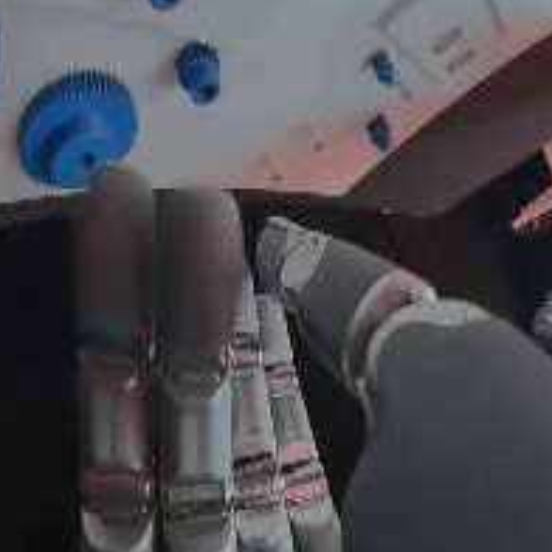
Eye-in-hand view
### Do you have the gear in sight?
yes

